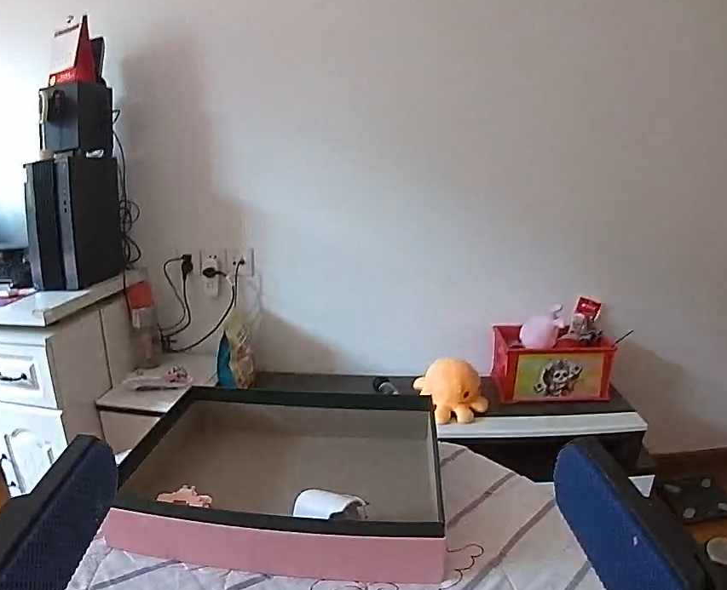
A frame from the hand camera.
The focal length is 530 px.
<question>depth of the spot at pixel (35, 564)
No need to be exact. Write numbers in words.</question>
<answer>Seven centimetres.</answer>
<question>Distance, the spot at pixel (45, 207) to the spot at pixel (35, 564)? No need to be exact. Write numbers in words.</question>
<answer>One hundred forty-three centimetres.</answer>
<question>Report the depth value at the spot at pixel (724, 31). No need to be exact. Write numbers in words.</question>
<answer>One hundred thirty-two centimetres.</answer>
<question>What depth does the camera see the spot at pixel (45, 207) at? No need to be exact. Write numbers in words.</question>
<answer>One hundred twenty-two centimetres.</answer>
